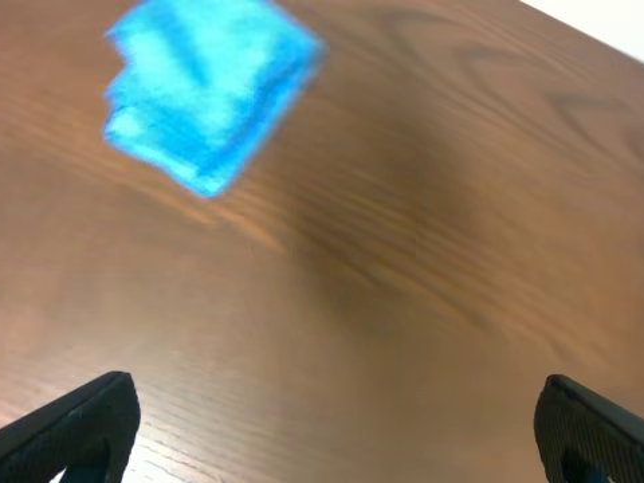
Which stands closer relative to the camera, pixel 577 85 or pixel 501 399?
pixel 501 399

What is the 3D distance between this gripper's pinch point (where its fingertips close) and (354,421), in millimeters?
259

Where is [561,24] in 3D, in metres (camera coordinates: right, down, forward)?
(0.263, -0.238, 0.467)

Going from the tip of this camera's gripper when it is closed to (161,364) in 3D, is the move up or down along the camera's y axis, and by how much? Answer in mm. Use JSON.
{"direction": "down", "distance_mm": 54}

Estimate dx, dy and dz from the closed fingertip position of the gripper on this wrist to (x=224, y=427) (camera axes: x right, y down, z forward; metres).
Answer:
(-0.071, 0.100, 0.218)

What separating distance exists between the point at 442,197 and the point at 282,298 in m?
0.169

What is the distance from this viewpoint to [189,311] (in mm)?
327

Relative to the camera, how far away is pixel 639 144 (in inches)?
17.69

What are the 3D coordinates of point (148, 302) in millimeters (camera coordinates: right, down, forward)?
(-127, 45, 323)

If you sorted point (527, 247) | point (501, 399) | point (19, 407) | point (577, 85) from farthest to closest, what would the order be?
point (577, 85) > point (527, 247) > point (501, 399) > point (19, 407)

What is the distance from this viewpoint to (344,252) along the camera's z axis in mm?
360

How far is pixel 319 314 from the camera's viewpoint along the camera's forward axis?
1.130 feet

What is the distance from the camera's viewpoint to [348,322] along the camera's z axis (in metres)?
0.347

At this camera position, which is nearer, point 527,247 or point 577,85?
point 527,247

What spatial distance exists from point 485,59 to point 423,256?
22.1 centimetres

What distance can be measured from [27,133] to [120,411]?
0.326 m

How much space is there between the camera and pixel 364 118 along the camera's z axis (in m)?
0.392

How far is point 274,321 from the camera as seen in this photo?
13.26 inches

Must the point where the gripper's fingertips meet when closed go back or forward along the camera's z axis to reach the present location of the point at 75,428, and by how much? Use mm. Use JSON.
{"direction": "back", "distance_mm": 20}

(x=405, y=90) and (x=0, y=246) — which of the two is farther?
(x=405, y=90)

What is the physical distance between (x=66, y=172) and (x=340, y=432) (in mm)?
286

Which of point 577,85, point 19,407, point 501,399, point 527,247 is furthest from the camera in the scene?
point 577,85

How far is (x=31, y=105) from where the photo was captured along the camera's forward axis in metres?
0.339

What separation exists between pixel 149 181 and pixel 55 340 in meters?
0.131

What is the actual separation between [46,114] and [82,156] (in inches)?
1.73

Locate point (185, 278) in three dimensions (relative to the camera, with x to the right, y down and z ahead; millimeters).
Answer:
(-103, 28, 332)

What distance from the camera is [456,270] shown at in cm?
37.6
